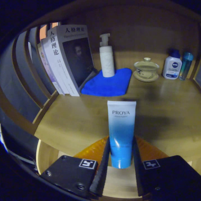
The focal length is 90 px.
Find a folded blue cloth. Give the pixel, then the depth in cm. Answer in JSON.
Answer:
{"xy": [107, 85], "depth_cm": 25.5}

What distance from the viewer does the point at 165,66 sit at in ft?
0.75

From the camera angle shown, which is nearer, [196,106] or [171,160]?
[171,160]

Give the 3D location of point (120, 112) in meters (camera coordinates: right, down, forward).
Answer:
(0.025, 0.018, 0.112)

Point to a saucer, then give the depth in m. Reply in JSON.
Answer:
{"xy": [150, 80], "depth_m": 0.240}

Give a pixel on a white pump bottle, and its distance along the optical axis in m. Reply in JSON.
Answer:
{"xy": [106, 57], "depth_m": 0.269}

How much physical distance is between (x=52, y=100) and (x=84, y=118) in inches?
6.62

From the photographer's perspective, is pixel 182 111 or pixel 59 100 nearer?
pixel 182 111

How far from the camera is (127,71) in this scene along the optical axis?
0.962 ft

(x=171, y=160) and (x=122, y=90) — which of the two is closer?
(x=171, y=160)

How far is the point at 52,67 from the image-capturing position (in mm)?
224

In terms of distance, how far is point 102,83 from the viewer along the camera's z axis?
26.0 cm

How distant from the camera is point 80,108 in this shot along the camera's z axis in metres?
0.24

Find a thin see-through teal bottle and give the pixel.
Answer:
[185,65]

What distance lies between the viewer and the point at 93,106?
231 millimetres

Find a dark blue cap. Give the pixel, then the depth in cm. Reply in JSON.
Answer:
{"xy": [174, 53], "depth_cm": 17.4}

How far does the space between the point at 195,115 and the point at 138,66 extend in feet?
0.75

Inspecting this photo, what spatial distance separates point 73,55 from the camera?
228 mm

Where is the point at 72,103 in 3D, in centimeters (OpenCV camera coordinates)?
(-8.3, 1.0, 25.8)

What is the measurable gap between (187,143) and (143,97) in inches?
6.84

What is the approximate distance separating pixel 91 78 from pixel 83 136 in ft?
0.67

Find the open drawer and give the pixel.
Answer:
(44, 156)

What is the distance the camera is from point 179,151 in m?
0.09
